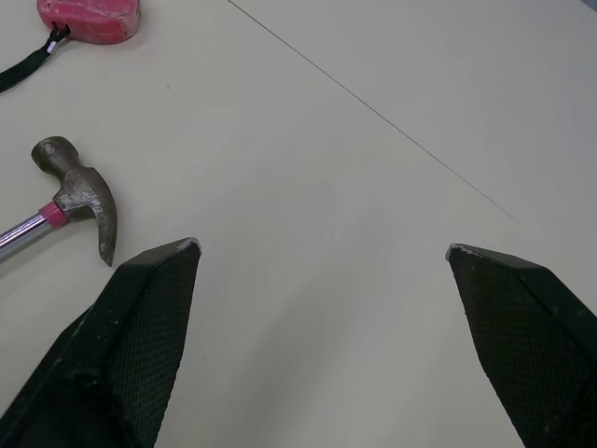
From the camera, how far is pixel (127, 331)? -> About 0.059 meters
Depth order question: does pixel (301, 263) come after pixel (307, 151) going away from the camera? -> No
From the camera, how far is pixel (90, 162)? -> About 0.203 meters
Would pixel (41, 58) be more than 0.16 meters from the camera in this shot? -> Yes
